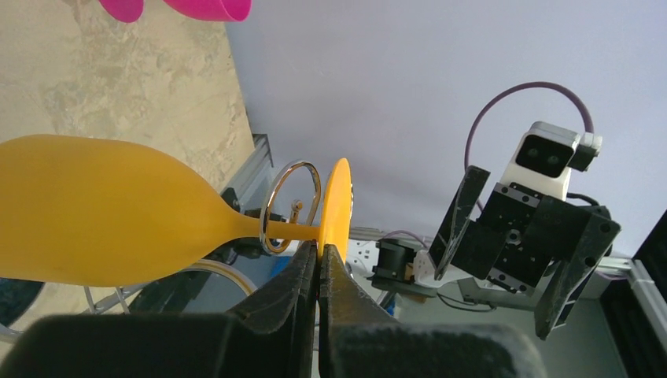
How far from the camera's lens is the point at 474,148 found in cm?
74.5

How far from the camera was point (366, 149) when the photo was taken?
0.816 metres

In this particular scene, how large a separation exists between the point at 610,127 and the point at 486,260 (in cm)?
53.9

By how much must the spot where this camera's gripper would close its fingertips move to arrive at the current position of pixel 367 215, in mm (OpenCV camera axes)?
(89, 41, 797)

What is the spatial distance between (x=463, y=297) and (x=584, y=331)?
2773mm

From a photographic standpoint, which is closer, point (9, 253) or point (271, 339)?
point (271, 339)

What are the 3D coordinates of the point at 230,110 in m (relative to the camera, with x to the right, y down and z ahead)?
(-0.226, -0.169, 0.700)

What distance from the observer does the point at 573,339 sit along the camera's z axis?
2.712 metres

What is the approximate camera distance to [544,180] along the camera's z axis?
1.012 feet

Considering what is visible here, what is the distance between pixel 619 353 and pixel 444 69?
10.249ft

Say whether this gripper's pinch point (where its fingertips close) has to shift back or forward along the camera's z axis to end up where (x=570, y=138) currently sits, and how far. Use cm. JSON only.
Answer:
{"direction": "forward", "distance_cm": 14.3}

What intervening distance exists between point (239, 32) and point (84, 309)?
0.577 m

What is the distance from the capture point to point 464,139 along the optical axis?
0.739 metres

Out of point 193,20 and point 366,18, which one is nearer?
point 193,20

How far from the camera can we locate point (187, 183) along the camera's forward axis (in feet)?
0.545

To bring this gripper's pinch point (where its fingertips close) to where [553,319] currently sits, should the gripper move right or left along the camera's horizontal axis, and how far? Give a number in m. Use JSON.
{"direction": "right", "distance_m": 0.163}

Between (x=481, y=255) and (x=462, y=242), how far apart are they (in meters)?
0.021

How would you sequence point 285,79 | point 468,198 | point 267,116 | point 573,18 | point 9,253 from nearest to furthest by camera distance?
point 9,253 → point 468,198 → point 573,18 → point 285,79 → point 267,116

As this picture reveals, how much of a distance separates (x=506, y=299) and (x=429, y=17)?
2.073 ft

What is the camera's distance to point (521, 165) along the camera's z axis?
0.317 meters

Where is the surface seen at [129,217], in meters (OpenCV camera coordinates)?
(-0.093, 0.011, 0.148)

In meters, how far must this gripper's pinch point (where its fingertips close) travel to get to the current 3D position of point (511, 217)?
0.242

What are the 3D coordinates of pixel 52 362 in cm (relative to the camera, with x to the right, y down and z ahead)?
(-2.6, 1.5, 3.0)

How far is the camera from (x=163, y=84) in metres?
0.516

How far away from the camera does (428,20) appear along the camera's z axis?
616 mm

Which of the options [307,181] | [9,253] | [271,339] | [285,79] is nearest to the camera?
[271,339]
